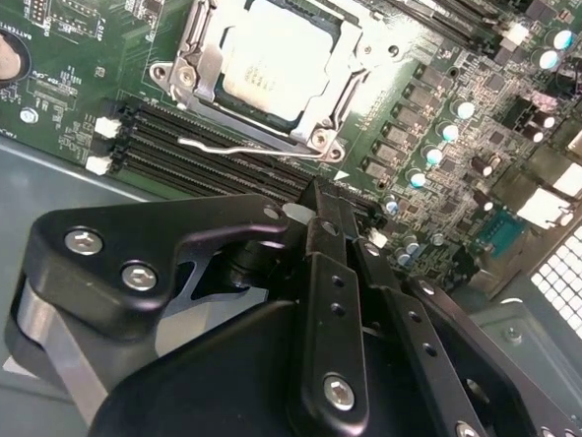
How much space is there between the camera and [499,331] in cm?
18.5

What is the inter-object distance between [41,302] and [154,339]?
0.020 meters

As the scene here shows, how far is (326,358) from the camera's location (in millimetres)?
67

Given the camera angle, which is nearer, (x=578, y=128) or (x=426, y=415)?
(x=426, y=415)

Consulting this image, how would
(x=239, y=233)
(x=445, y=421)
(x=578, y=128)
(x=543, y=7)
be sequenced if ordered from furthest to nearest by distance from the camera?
(x=578, y=128), (x=543, y=7), (x=239, y=233), (x=445, y=421)

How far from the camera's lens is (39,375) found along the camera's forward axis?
7.7 centimetres

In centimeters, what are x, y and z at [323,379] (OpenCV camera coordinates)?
(0.5, 2.6, 6.3)

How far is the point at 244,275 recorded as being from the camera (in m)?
0.107

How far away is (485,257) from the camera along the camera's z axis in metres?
0.233

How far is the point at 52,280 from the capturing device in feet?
0.216

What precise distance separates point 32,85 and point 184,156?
2.99 inches

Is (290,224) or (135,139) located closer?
(290,224)

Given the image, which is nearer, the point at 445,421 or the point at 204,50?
the point at 445,421

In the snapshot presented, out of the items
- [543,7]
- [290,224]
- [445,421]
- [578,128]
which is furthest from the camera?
[578,128]

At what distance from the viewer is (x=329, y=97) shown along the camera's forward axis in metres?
0.185

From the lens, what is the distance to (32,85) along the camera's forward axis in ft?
0.611

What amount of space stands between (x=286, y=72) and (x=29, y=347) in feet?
0.477

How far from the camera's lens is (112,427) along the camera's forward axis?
0.165 ft

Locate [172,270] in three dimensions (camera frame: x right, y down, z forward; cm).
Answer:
(-2.3, 1.0, 7.5)

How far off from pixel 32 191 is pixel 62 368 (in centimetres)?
14.6

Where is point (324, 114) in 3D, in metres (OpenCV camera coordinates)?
(0.016, -0.050, 0.188)

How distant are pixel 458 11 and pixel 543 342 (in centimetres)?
15.4

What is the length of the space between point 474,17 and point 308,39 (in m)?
0.074
